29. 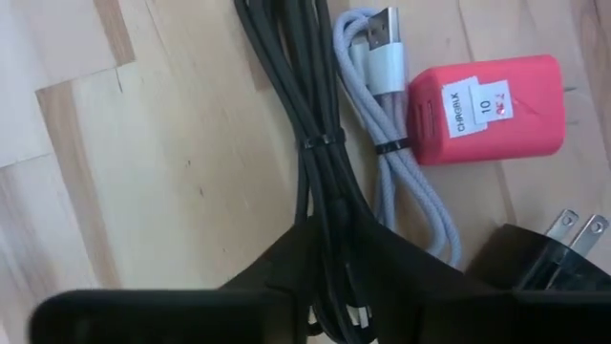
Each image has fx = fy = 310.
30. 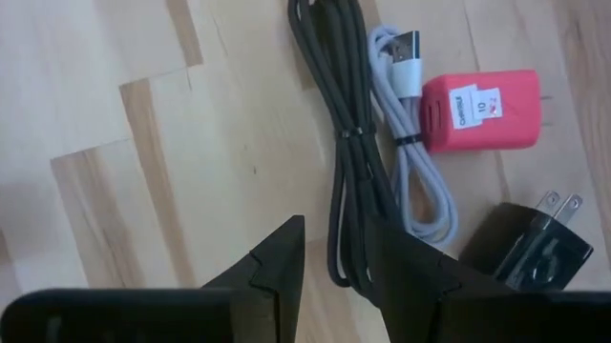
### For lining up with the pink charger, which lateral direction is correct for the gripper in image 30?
right

